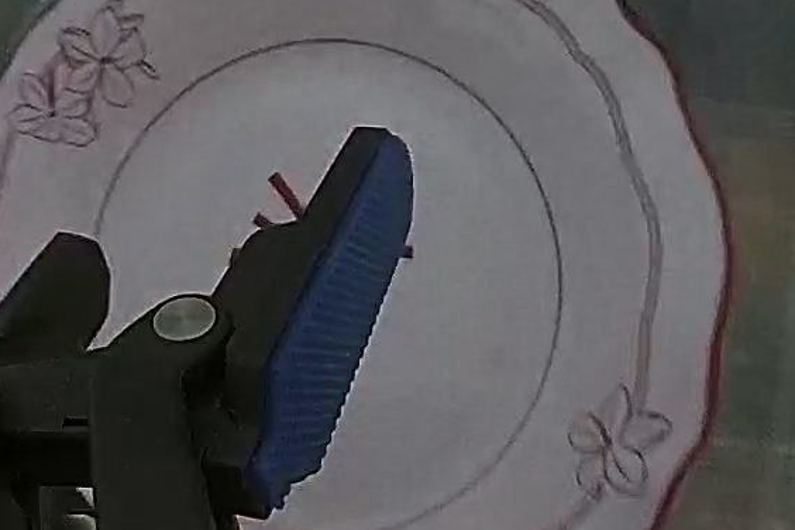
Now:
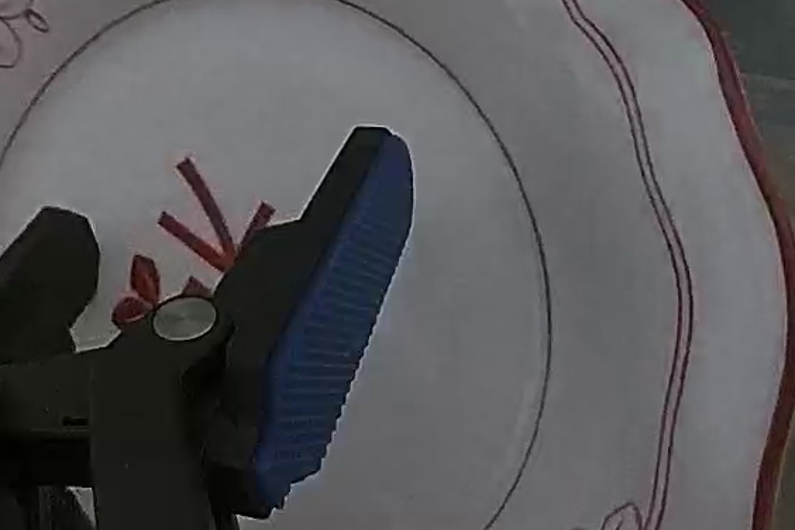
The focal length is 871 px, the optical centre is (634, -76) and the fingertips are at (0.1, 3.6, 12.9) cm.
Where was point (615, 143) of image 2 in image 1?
[606, 144]
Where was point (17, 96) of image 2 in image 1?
[129, 130]
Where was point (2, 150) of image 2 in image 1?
[114, 173]
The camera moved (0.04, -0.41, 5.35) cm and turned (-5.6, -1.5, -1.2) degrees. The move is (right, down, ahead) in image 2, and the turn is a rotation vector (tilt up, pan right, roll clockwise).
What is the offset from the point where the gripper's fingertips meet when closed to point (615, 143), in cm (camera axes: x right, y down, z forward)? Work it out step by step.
Same point in image 1: (606, 144)
Lens distortion: small
Corrected for the turn = (606, 144) rotated by (5.6, 1.5, 1.2) degrees = (626, 55)
Shift in y = 55 − 143 = -88 px
Pixels from centre = 55 − (-76) = 131 px
Depth = (focal length × move down − pixels from centre × move ahead) / shift = (871 × (-0.41) − 131 × 5.35) / (-88) = (-357.11 − 700.85) / (-88) = -1057.96 / (-88) = 12.0 cm
Right of the camera = (x − centre x) × depth / focal length = (615 − 634) × 12.0 / 871 = -0.3 cm
Down from the camera = (y − centre y) × depth / focal length = (143 − (-76)) × 12.0 / 871 = 3.0 cm
From the fingertips = (right, down, depth) − fingertips = (-0.3, 3.0, 12.0) − (0.1, 3.6, 12.9) = (-0.4, -0.6, -0.9) cm
If I closed now, would that point be between the fingertips? yes
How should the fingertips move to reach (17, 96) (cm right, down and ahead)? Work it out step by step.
Same point in image 1: (129, 130)
Lens distortion: too large to triangulate
Depth by eye ≈ 13.4 cm
Right of the camera ≈ -11.8 cm
Down from the camera ≈ 3.3 cm
From the fingertips = (right, down, depth) − fingertips = (-11.8, 3.3, 13.4) − (0.1, 3.6, 12.9) = (-11.9, -0.3, 0.5) cm
If I closed now, would that point be between the fingertips? no
